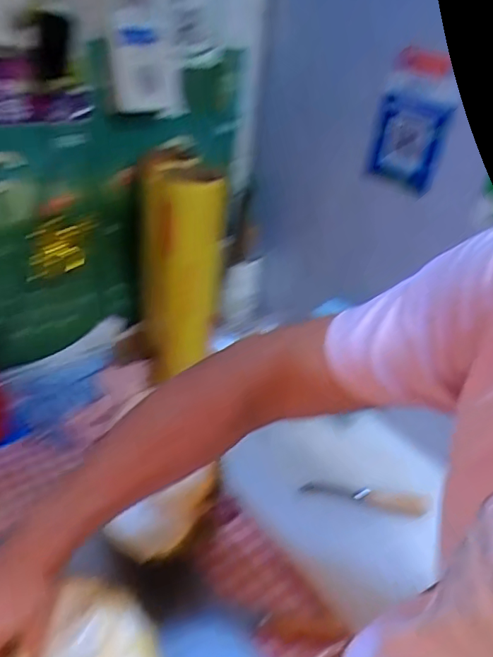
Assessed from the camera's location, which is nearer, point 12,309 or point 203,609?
point 203,609

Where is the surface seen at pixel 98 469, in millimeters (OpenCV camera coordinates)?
(-126, 120, 424)

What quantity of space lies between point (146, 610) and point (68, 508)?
216 millimetres

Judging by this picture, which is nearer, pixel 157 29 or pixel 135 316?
pixel 157 29

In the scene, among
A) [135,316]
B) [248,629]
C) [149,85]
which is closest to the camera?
[248,629]

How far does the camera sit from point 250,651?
0.570 meters

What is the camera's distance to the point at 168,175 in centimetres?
76.7

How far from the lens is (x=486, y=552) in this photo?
0.264m

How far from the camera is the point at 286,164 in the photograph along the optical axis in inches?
41.08

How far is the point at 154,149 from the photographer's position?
855mm

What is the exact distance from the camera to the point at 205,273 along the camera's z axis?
2.722 feet

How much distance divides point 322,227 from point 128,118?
0.510 metres

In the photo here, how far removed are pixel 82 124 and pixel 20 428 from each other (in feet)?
1.604

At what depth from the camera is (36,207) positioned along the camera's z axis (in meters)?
0.794

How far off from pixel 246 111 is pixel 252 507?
2.248ft

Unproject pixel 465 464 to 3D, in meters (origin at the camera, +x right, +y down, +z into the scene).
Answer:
(0.141, 0.087, 0.321)

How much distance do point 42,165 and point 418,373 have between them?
65.7cm

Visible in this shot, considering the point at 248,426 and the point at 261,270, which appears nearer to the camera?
the point at 248,426

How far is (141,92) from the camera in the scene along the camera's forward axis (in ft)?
2.431

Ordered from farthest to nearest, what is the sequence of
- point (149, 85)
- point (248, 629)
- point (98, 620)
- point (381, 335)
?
point (149, 85) > point (248, 629) > point (98, 620) > point (381, 335)

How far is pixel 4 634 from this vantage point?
41.2 centimetres

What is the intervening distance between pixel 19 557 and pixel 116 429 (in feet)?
0.415

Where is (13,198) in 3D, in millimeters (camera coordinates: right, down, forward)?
(-359, -199, 768)
